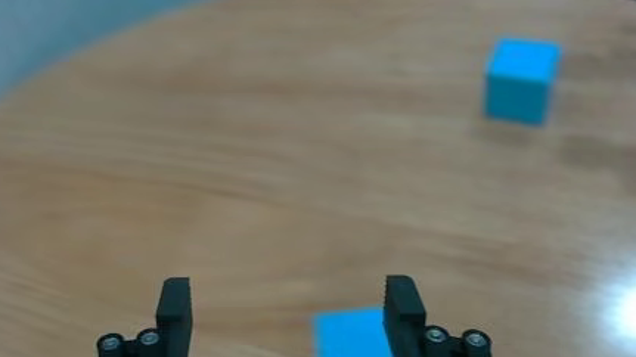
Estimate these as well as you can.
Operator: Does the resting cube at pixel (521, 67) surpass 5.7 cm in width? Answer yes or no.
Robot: No.
